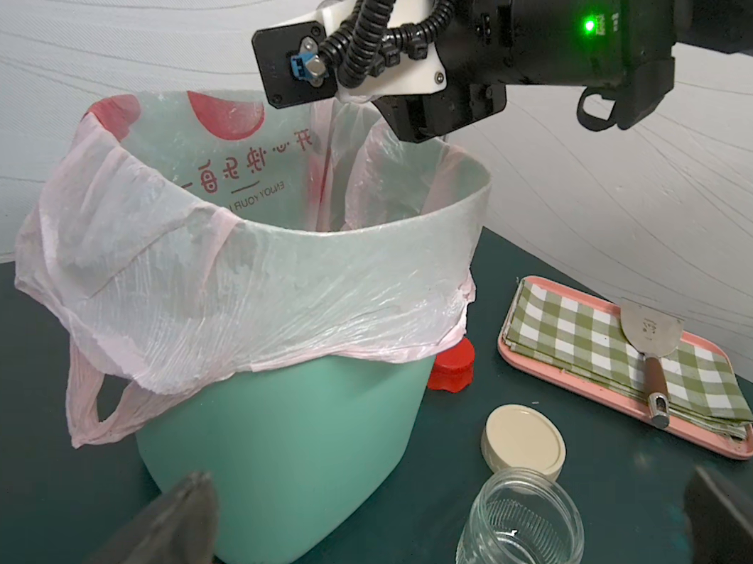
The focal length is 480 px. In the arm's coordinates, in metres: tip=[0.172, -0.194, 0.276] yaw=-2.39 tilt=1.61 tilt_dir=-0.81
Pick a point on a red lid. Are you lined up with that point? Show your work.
Red lid: pixel (445, 377)
Where the gripper would land if lowered vertically: below the image
Offset right in the image ≈ 0.050 m
Offset up in the image ≈ 0.332 m
Image right, in the arm's axes = (cos(yaw), sin(yaw)) = (cos(-2.39), sin(-2.39)) = (-0.731, -0.683)
Image up, in the arm's axes = (-sin(yaw), cos(yaw)) = (0.683, -0.731)
Move = offset right × image right + offset up × image up = 0.050 × (-0.731, -0.683) + 0.332 × (0.683, -0.731) = (0.190, -0.277) m
Target = tip + move = (0.172, -0.194) + (0.190, -0.277) = (0.362, -0.471) m
Distance to move = √(0.190² + (-0.277)²) = 0.336 m
Lined up (within 0.02 m)? 0.336 ≥ 0.02, so no
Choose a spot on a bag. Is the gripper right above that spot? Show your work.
Bag: pixel (236, 235)
Where the gripper would land if lowered vertically: below the image
Offset right in the image ≈ -0.087 m
Offset up in the image ≈ 0.118 m
Image right, in the arm's axes = (cos(yaw), sin(yaw)) = (cos(-2.39), sin(-2.39)) = (-0.731, -0.683)
Image up, in the arm's axes = (-sin(yaw), cos(yaw)) = (0.683, -0.731)
Move = offset right × image right + offset up × image up = -0.087 × (-0.731, -0.683) + 0.118 × (0.683, -0.731) = (0.144, -0.027) m
Target = tip + move = (0.172, -0.194) + (0.144, -0.027) = (0.316, -0.221) m
Distance to move = √(0.144² + (-0.027)²) = 0.147 m
Lined up (within 0.02 m)? 0.147 ≥ 0.02, so no
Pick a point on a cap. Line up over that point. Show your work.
Cap: pixel (521, 438)
Where the gripper would land if lowered vertically: below the image
Offset right in the image ≈ 0.126 m
Offset up in the image ≈ 0.272 m
Image right, in the arm's axes = (cos(yaw), sin(yaw)) = (cos(-2.39), sin(-2.39)) = (-0.731, -0.683)
Image up, in the arm's axes = (-sin(yaw), cos(yaw)) = (0.683, -0.731)
Move = offset right × image right + offset up × image up = 0.126 × (-0.731, -0.683) + 0.272 × (0.683, -0.731) = (0.094, -0.285) m
Target = tip + move = (0.172, -0.194) + (0.094, -0.285) = (0.266, -0.479) m
Distance to move = √(0.094² + (-0.285)²) = 0.300 m
Already lined up (within 0.02 m)? 0.300 ≥ 0.02, so no
